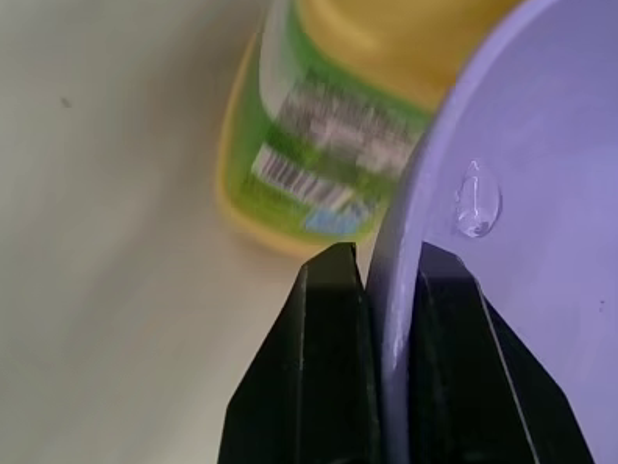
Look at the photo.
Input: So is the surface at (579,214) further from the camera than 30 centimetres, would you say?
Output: nope
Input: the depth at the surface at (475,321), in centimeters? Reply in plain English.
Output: I'd estimate 6.9 centimetres.
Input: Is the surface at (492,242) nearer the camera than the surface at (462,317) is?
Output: nope
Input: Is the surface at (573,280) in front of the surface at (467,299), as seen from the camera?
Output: nope
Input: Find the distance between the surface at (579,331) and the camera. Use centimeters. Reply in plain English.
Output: 12.8 centimetres.
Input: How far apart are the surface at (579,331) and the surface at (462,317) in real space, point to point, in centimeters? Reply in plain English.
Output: Roughly 7.3 centimetres in a straight line.
